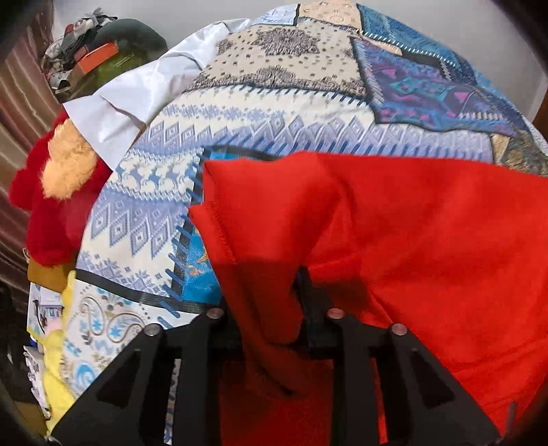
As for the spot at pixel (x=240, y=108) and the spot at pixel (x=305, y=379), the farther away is the spot at pixel (x=240, y=108).
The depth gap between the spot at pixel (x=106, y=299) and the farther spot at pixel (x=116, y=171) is 4.9 cm.
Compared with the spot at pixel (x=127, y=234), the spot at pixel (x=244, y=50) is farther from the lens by 11.9 cm.
